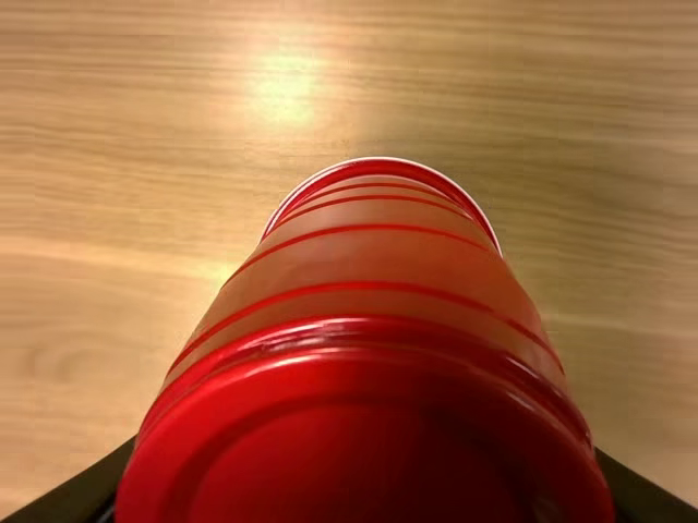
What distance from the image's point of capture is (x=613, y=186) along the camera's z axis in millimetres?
247

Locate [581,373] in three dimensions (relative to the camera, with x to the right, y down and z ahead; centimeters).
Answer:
(13.7, 6.8, 25.3)

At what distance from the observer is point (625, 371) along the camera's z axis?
0.827ft

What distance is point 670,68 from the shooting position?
9.54 inches

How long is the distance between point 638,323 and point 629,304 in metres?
0.012

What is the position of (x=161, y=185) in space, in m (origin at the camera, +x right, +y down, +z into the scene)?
(-0.115, -0.045, 0.257)

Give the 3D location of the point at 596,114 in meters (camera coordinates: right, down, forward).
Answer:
(0.141, -0.084, 0.245)

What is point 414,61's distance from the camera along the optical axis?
24.7 cm

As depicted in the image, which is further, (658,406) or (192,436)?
(658,406)

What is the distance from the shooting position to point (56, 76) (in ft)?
0.839

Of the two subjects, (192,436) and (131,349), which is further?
(131,349)

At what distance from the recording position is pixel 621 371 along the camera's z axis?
252mm

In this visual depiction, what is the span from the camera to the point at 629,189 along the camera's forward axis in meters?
0.247

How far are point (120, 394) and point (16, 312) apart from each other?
0.273 ft

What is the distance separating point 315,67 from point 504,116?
0.374 feet

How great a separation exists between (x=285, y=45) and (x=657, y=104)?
21.9cm

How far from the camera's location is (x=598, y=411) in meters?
0.254

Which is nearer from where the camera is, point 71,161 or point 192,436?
point 192,436

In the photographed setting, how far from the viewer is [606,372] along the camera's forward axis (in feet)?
0.828

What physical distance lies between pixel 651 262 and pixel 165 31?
31.9 centimetres

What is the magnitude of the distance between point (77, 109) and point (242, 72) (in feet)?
0.340
